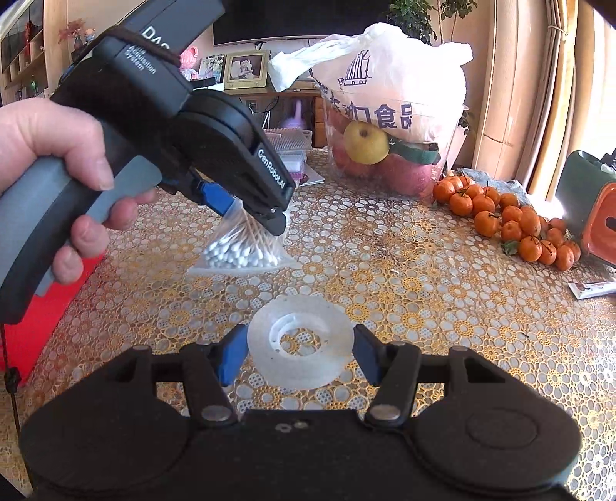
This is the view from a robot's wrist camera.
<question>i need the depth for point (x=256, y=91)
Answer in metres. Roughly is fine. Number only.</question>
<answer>1.50</answer>
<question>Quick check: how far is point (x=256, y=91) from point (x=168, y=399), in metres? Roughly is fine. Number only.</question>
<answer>1.75</answer>
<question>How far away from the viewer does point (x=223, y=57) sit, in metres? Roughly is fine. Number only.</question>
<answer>1.57</answer>
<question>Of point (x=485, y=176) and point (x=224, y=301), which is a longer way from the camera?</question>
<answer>point (x=485, y=176)</answer>
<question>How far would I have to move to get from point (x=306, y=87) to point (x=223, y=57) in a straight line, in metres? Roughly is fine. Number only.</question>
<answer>0.74</answer>
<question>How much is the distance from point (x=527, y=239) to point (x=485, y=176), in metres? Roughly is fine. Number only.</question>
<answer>0.24</answer>
